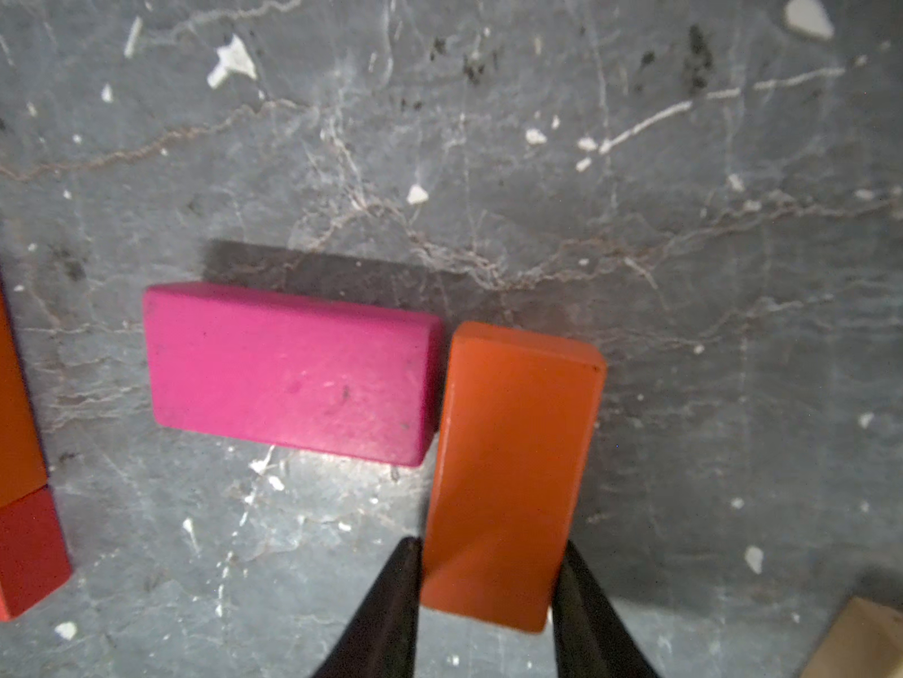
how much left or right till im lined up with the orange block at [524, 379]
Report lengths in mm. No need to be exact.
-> right: 6 mm
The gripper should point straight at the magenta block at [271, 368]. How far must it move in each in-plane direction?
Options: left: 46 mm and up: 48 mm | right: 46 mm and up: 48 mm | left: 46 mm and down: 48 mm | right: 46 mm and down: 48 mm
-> left: 46 mm and up: 48 mm
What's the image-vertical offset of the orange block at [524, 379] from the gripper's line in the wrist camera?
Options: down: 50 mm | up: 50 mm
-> up: 50 mm
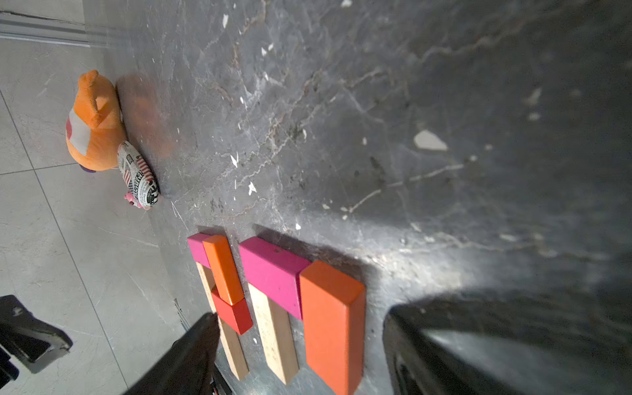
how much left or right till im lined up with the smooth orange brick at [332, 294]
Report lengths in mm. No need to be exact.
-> right: 12 mm
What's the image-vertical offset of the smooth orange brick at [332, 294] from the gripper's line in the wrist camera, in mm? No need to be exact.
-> up: 7 mm
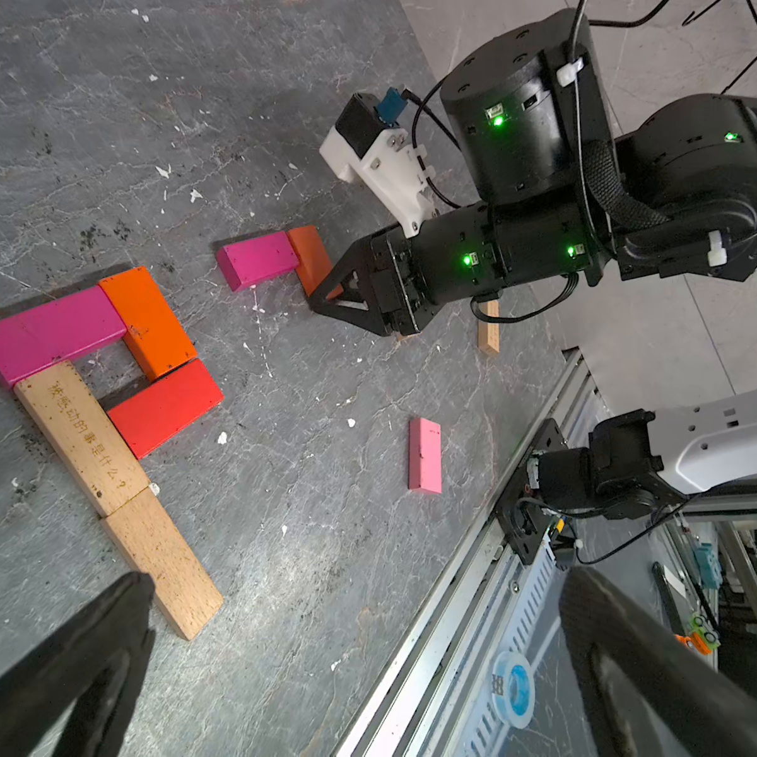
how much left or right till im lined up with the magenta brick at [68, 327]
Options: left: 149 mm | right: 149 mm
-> left: 149 mm
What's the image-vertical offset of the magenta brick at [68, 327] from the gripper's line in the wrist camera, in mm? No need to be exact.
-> up: 5 mm
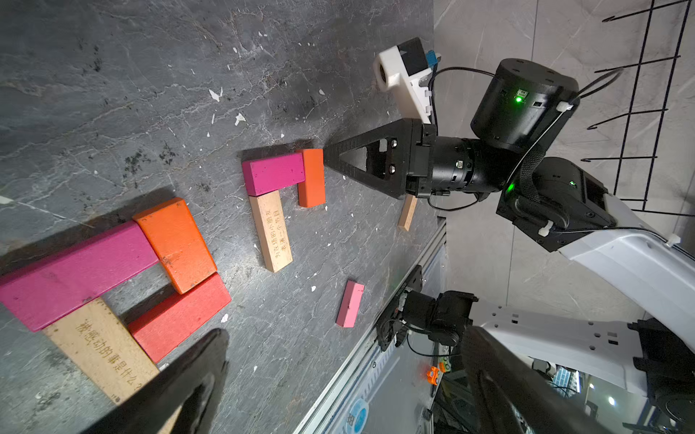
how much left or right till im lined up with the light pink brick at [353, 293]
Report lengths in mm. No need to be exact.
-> right: 11 mm
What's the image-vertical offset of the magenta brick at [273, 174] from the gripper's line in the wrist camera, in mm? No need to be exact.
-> up: 13 mm
